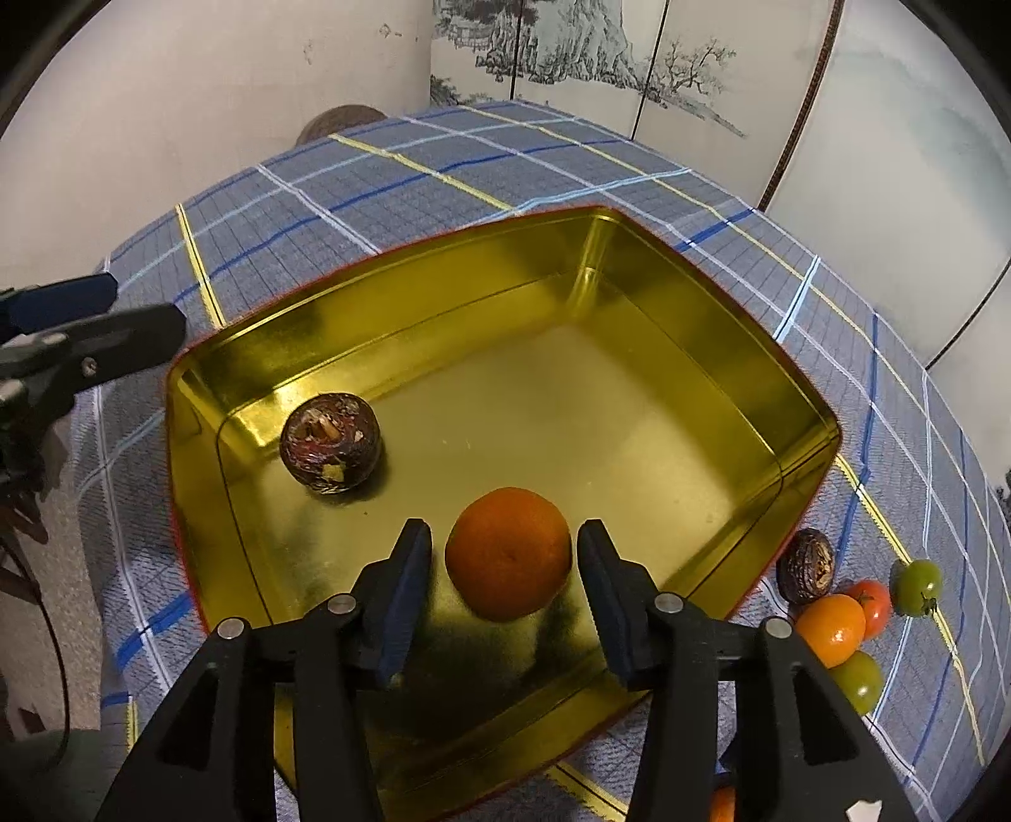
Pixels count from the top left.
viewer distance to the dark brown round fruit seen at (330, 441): 12.9 centimetres
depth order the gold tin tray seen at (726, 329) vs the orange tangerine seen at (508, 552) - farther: the gold tin tray
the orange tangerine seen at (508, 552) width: 3.9 centimetres
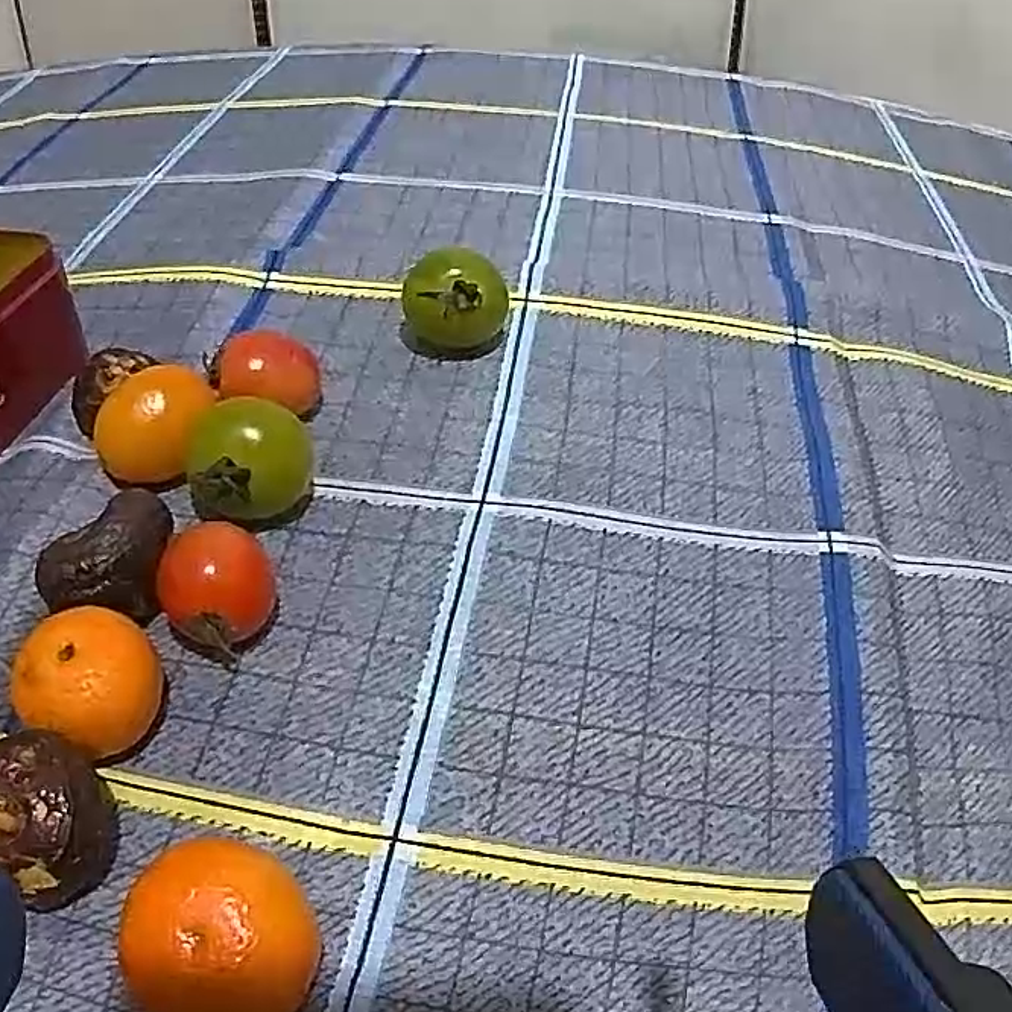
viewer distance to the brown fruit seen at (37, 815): 18.6 centimetres
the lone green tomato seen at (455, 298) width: 3.9 centimetres
